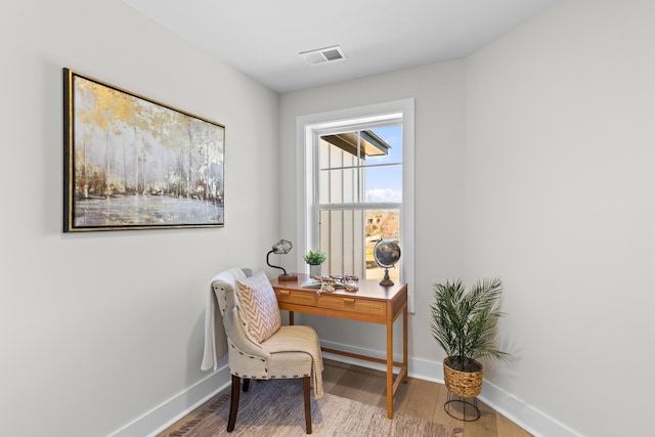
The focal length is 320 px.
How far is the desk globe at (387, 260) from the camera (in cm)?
251.2
